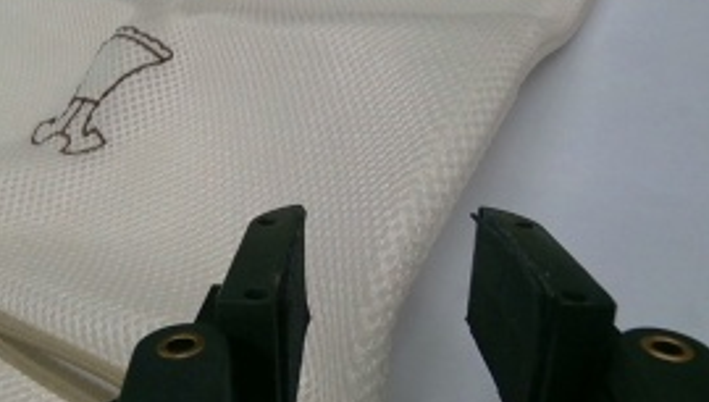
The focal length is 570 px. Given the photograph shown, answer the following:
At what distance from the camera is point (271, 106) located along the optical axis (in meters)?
0.241

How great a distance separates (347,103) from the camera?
224mm

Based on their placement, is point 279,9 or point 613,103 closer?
point 613,103

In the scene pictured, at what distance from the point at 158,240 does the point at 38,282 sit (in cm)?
4.4

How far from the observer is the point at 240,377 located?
0.246 feet

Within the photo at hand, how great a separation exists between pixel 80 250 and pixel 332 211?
3.83 inches

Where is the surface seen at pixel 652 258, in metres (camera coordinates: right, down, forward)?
(0.095, 0.019, 0.183)

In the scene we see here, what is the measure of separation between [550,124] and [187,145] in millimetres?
148

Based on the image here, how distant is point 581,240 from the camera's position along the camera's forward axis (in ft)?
0.627

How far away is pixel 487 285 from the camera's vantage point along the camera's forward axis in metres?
0.101

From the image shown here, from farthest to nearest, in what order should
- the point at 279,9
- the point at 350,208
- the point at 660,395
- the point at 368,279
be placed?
1. the point at 279,9
2. the point at 350,208
3. the point at 368,279
4. the point at 660,395

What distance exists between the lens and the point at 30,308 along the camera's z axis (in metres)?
0.190

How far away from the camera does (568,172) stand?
0.211 metres

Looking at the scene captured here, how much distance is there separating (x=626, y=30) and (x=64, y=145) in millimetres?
255

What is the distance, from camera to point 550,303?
0.076 m

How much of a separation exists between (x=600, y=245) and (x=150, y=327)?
0.482 ft

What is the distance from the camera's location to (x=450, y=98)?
0.203 meters

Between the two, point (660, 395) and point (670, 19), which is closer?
point (660, 395)

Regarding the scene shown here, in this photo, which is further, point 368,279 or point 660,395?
point 368,279

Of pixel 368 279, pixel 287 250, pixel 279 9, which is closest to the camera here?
pixel 287 250

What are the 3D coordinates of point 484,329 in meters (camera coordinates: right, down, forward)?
(0.023, 0.023, 0.102)

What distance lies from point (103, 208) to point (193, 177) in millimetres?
38

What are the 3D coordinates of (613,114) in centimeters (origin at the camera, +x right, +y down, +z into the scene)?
(10.1, -3.4, 22.8)
